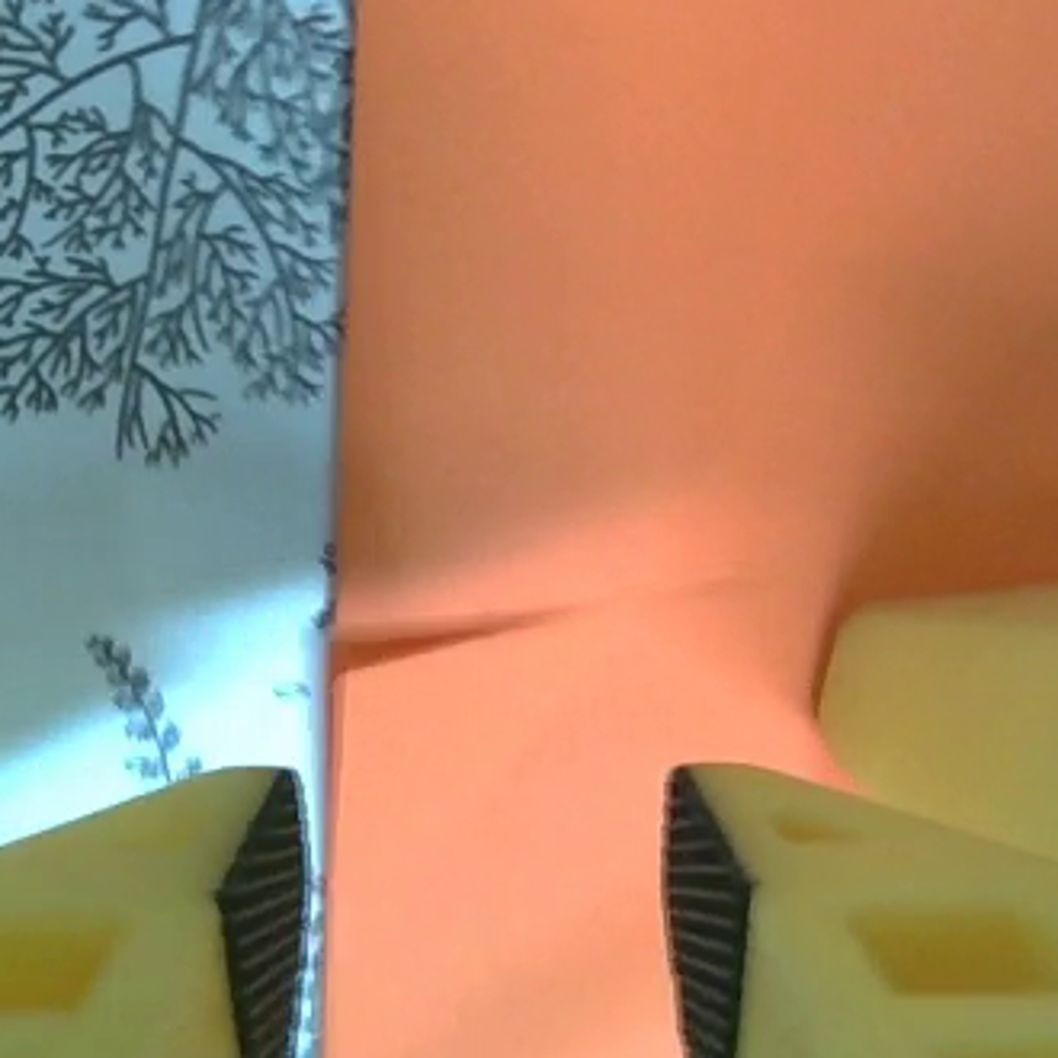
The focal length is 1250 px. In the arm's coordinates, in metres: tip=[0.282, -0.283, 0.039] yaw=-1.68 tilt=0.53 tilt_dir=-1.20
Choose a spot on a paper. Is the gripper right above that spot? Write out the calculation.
Paper: pixel (806, 72)
Going straight down, the gripper lands at: (363, 685)
Error right in the image ≈ 0.047 m
Error up in the image ≈ 0.054 m
Image right, in the arm's axes = (cos(yaw), sin(yaw)) = (cos(-1.68), sin(-1.68)) = (-0.109, -0.994)
Image up, in the arm's axes = (-sin(yaw), cos(yaw)) = (0.994, -0.109)
Move = error right · image right + error up · image up = 0.047 · (-0.109, -0.994) + 0.054 · (0.994, -0.109) = (0.049, -0.053) m
Target = tip + move = (0.282, -0.283) + (0.049, -0.053) = (0.331, -0.336) m
Length of the move = √(0.049² + (-0.053)²) = 0.072 m
Lined up (within 0.02 m)? 0.072 ≥ 0.02, so no
